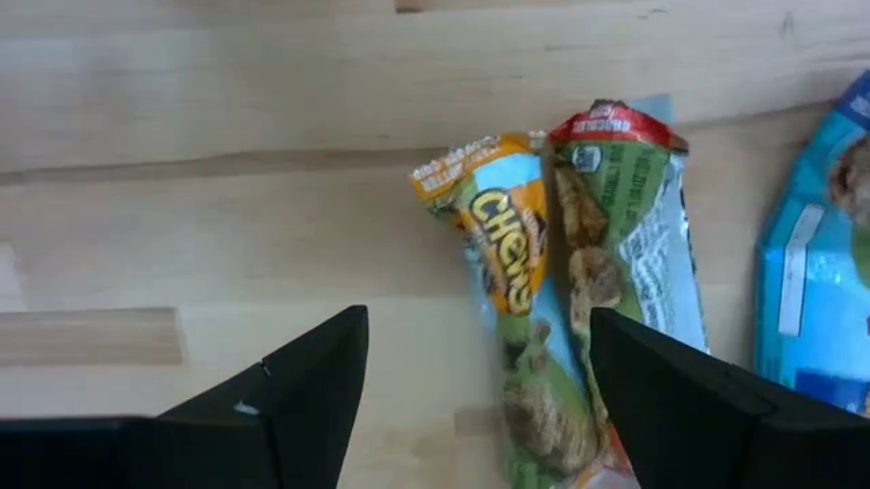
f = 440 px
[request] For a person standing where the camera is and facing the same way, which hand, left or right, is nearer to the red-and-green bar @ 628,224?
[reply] right
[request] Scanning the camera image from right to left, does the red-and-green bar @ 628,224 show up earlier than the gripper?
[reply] yes
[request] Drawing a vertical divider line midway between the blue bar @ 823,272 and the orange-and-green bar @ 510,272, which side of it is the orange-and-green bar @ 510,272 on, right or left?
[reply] left
